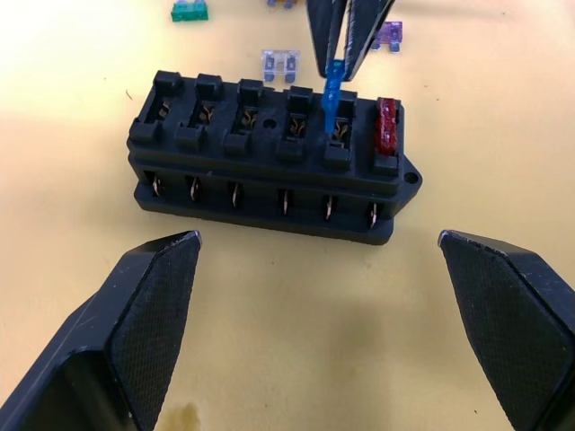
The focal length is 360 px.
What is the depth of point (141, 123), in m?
0.116
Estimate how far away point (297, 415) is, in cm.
10.1
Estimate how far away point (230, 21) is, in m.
0.191
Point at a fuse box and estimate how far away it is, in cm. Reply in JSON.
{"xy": [270, 171], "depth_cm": 11.3}
